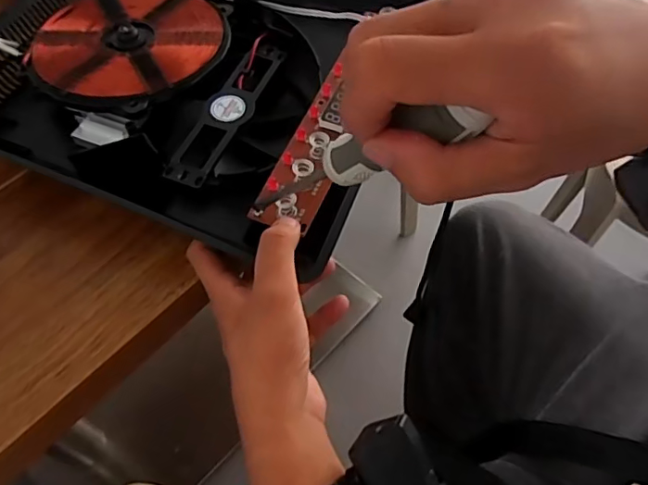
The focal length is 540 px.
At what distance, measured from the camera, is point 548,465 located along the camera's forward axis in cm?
44.3

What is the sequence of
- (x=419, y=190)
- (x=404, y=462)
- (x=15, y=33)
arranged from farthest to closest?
(x=15, y=33) > (x=404, y=462) > (x=419, y=190)

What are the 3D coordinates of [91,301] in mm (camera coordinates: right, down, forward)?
(-152, 38, 341)

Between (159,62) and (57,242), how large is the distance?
0.511ft

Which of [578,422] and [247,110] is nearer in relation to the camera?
[247,110]

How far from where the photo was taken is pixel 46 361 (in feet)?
1.047

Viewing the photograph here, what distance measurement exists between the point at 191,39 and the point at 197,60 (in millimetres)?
27

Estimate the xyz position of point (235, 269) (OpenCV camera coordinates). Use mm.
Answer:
(-57, 17, 339)

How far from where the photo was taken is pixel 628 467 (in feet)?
1.320

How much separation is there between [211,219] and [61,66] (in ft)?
0.570

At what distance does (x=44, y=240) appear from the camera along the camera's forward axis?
36.9cm

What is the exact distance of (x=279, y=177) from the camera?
34.5 cm

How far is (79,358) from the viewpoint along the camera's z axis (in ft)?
1.046

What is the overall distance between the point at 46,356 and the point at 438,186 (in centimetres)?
26.5

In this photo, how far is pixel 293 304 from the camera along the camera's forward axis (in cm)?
29.1

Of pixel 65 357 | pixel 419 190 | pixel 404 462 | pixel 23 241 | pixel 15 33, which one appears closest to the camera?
pixel 419 190

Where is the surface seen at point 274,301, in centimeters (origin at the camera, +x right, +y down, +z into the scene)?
(-2.7, 3.1, 28.7)

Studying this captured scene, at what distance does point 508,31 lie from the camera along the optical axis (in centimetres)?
14.9

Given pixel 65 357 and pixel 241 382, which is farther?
pixel 65 357

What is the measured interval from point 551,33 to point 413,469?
0.205 m

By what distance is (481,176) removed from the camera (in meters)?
0.181

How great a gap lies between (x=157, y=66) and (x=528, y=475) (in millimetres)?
434

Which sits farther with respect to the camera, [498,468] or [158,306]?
[498,468]
